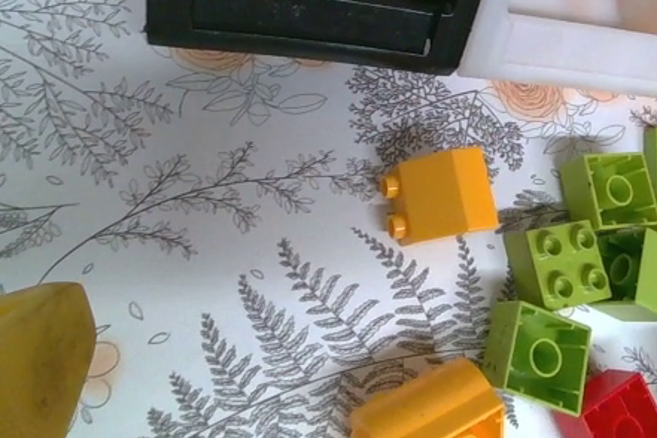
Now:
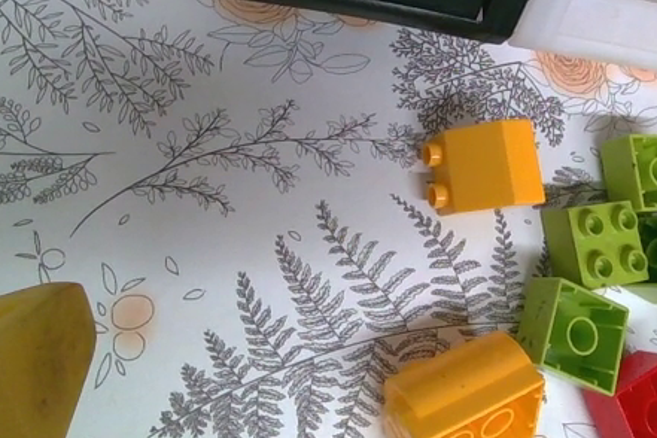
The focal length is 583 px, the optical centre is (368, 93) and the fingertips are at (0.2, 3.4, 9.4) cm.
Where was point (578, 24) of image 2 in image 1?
[523, 51]
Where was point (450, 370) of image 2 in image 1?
[410, 400]
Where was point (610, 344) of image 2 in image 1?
[573, 364]
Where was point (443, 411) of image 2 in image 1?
out of view
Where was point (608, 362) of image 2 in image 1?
[573, 383]
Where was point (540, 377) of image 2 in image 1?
[501, 401]
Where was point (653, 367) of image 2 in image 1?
[619, 385]
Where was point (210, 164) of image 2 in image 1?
[172, 209]
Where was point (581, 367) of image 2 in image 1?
[547, 388]
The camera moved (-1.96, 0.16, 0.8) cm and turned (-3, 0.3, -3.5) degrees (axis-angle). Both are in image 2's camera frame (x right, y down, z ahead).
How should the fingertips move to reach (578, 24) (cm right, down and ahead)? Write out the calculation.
Match in image 1: (523, 51)
Lens distortion: small
Without the rotation = (523, 51) rotated by (3, -0.3, 3.5) degrees = (524, 30)
Disparity in x = 524 - 578 = -54 px
Pixels from centre = 524 - 368 = 156 px
Depth = (focal length * move right - pixels from centre * move ahead) / disparity = (583 * (-1.96) - 156 * 0.8) / (-54) = (-1142.68 - 124.8) / (-54) = -1267.48 / (-54) = 23.5 cm
Right of the camera = (x - centre x) * depth / focal length = (578 - 368) * 23.5 / 583 = 8.5 cm
Down from the camera = (y - centre y) * depth / focal length = (24 - 93) * 23.5 / 583 = -2.8 cm
Offset = (right, down, depth) - fingertips = (8.5, -2.8, 23.5) - (0.2, 3.4, 9.4) = (8.3, -6.2, 14.1) cm
Would the fingertips close on that exact spot? no
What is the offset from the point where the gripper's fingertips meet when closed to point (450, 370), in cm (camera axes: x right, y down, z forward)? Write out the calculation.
Match in image 1: (410, 400)
Lens distortion: small
Without the rotation = (410, 400) rotated by (3, -0.3, 3.5) degrees = (388, 364)
Disparity in x = 388 - 450 = -62 px
Pixels from centre = 388 - 368 = 20 px
Depth = (focal length * move right - pixels from centre * move ahead) / disparity = (583 * (-1.96) - 20 * 0.8) / (-62) = (-1142.68 - 16) / (-62) = -1158.68 / (-62) = 18.7 cm
Right of the camera = (x - centre x) * depth / focal length = (450 - 368) * 18.7 / 583 = 2.6 cm
Down from the camera = (y - centre y) * depth / focal length = (370 - 93) * 18.7 / 583 = 8.9 cm
Offset = (right, down, depth) - fingertips = (2.6, 8.9, 18.7) - (0.2, 3.4, 9.4) = (2.4, 5.5, 9.3) cm
Would the fingertips close on that exact spot? no
